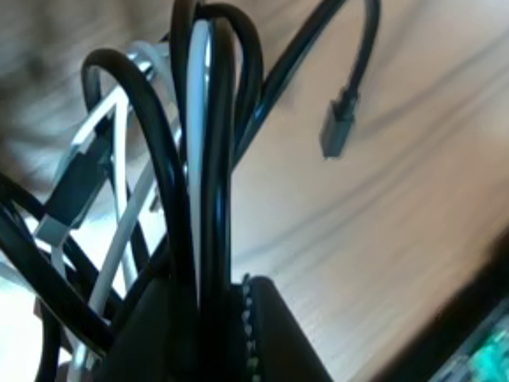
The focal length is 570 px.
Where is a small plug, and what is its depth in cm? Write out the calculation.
Pixel: (340, 113)
Endpoints: (327, 158), (349, 91)
Size in the image = sqrt((349 - 327)^2 + (158 - 91)^2) = 71 px
Real size ≈ 3.0 cm
Depth = focal length * real size / size in the image = 570 * 3.0 / 71 = 24.1 cm
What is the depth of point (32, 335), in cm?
19.4
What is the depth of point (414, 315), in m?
0.322
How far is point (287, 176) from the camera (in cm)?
23.9
